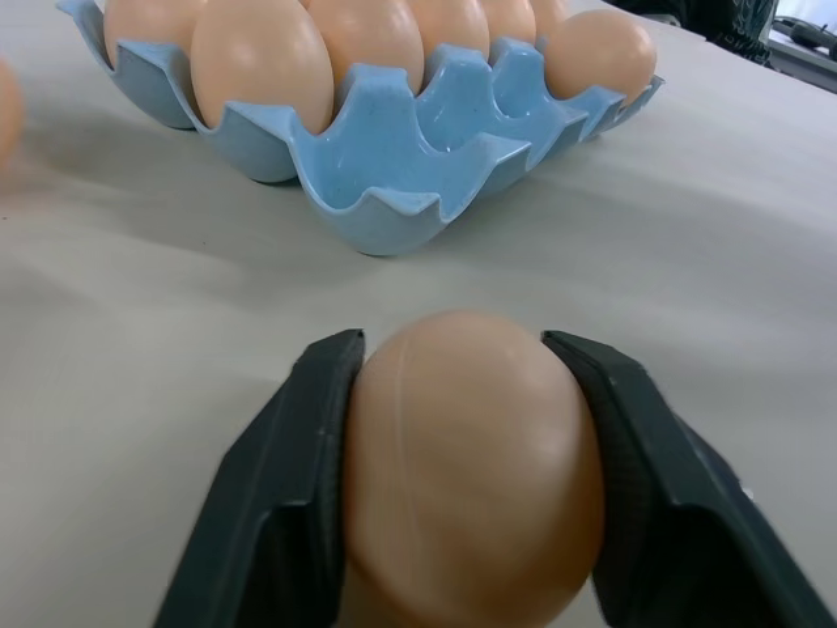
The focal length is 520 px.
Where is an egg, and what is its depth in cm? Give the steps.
Pixel: (259, 52)
Opposite edges: (191, 66), (330, 66)
Size in pixels = 330 - 191 = 139 px
True size ≈ 4.1 cm
Distance from the camera = focal length · true size / size in pixels = 520 · 4.1 / 139 = 15.3 cm
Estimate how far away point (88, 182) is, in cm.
14.7
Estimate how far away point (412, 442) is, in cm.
7.0
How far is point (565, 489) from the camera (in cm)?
6.9
